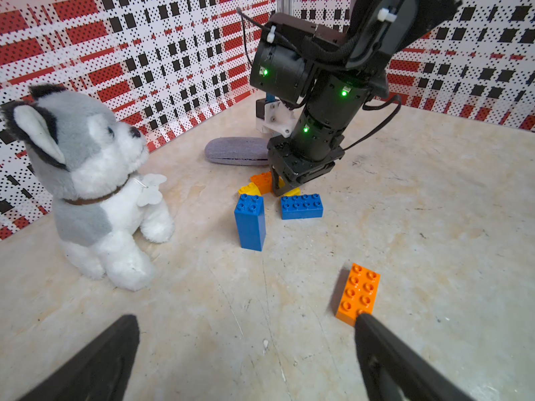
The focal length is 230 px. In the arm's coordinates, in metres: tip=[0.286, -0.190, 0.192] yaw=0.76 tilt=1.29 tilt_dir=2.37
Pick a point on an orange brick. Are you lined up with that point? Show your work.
Orange brick: pixel (359, 294)
Spot straight below the gripper: (266, 400)
Offset right in the picture: about 0.113 m
Offset up in the picture: about 0.084 m
Picture right, in the arm's axes = (cos(yaw), sin(yaw)) = (cos(0.76), sin(0.76)) = (0.725, 0.689)
Picture up, in the arm's axes = (-sin(yaw), cos(yaw)) = (-0.689, 0.725)
Move = offset right * picture right + offset up * picture up = 0.113 * (0.725, 0.689) + 0.084 * (-0.689, 0.725) = (0.024, 0.139) m
Goal = tip + move = (0.286, -0.190) + (0.024, 0.139) = (0.310, -0.051) m
Length of the move = sqrt(0.024^2 + 0.139^2) = 0.141 m
Lined up (within 0.02 m)? 0.141 >= 0.02, so no
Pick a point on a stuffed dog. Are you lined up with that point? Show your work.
Stuffed dog: pixel (87, 152)
Spot straight below the gripper: (266, 400)
Offset right in the picture: about -0.158 m
Offset up in the picture: about 0.158 m
Picture right, in the arm's axes = (cos(yaw), sin(yaw)) = (cos(0.76), sin(0.76)) = (0.725, 0.689)
Picture up, in the arm's axes = (-sin(yaw), cos(yaw)) = (-0.689, 0.725)
Move = offset right * picture right + offset up * picture up = -0.158 * (0.725, 0.689) + 0.158 * (-0.689, 0.725) = (-0.223, 0.006) m
Goal = tip + move = (0.286, -0.190) + (-0.223, 0.006) = (0.063, -0.184) m
Length of the move = sqrt((-0.223)^2 + 0.006^2) = 0.223 m
Lined up (within 0.02 m)? 0.223 >= 0.02, so no
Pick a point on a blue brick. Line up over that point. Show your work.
Blue brick: pixel (250, 206)
Spot straight below the gripper: (266, 400)
Offset right in the picture: about -0.004 m
Offset up in the picture: about 0.168 m
Picture right, in the arm's axes = (cos(yaw), sin(yaw)) = (cos(0.76), sin(0.76)) = (0.725, 0.689)
Picture up, in the arm's axes = (-sin(yaw), cos(yaw)) = (-0.689, 0.725)
Move = offset right * picture right + offset up * picture up = -0.004 * (0.725, 0.689) + 0.168 * (-0.689, 0.725) = (-0.119, 0.119) m
Goal = tip + move = (0.286, -0.190) + (-0.119, 0.119) = (0.167, -0.071) m
Length of the move = sqrt((-0.119)^2 + 0.119^2) = 0.168 m
Lined up to begin with (within 0.02 m)? 0.168 >= 0.02, so no
